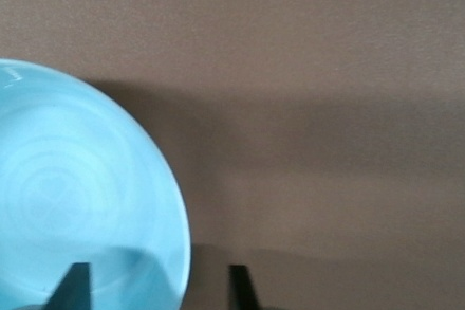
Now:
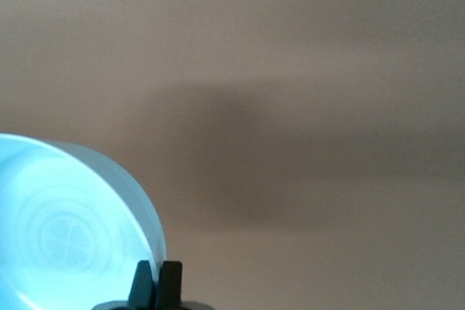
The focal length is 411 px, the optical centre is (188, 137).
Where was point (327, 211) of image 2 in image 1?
out of view
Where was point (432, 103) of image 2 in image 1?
out of view
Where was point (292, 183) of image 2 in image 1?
out of view
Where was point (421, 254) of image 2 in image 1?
out of view
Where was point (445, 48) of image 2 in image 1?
out of view
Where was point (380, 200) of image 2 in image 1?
out of view
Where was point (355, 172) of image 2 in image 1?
out of view
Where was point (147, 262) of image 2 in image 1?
on the gripper
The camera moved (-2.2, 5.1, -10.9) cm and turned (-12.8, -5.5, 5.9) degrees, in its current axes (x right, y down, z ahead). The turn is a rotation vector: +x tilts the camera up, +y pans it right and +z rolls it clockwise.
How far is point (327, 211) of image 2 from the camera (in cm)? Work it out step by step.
In image 1: out of view, so can't triangulate
Depth ≈ 31.3 cm
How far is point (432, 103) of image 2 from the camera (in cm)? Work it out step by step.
In image 1: out of view, so can't triangulate
Depth ≈ 27.6 cm
